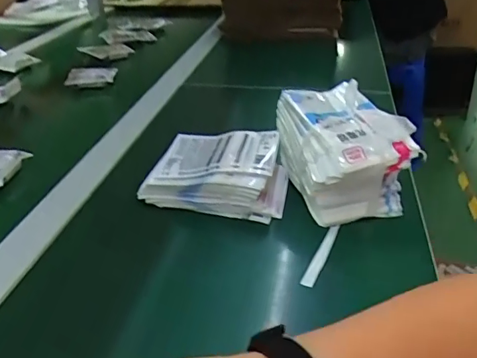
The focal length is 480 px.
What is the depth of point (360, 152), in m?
0.516
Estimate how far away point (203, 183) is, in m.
0.570
